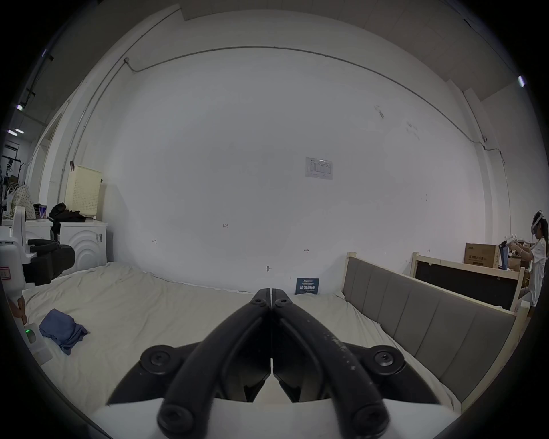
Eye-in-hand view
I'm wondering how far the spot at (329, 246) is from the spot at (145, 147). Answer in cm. 189.5 centimetres
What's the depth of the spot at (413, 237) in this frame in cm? 123.1 centimetres
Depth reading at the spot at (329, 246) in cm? 119.3 centimetres
